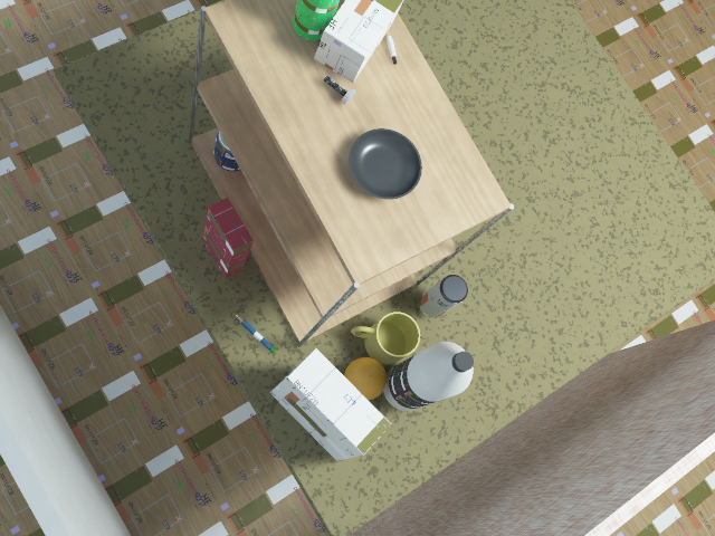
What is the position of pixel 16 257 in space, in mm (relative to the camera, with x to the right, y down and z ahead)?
(-904, -28, 2192)

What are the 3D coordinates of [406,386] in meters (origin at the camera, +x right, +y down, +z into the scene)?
(0.082, 0.202, 1.404)

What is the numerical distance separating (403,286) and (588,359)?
1.324 ft

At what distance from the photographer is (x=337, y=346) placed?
1535 millimetres

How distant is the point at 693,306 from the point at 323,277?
1738 millimetres

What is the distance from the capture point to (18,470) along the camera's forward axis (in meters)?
0.855

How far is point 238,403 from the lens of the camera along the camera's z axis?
2.227 metres

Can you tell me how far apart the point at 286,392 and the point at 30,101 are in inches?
55.15

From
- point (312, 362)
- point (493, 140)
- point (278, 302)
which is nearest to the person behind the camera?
point (312, 362)

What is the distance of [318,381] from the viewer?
130.3 centimetres

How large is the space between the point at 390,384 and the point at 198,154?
56.1 cm

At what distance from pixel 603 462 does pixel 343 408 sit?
460mm

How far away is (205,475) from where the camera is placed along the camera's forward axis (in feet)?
7.081

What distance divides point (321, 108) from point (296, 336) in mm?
505

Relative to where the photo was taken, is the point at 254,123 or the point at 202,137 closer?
the point at 254,123

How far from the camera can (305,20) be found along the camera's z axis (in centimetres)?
112.6

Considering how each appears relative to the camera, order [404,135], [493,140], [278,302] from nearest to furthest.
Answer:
[404,135], [278,302], [493,140]

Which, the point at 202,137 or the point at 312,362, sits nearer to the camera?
the point at 312,362

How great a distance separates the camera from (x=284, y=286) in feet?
5.011

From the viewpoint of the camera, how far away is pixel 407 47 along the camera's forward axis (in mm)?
1207

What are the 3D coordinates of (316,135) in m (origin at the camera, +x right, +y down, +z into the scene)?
(-0.056, -0.182, 1.136)

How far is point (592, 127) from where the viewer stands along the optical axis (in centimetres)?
179.6

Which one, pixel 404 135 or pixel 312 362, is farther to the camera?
pixel 312 362
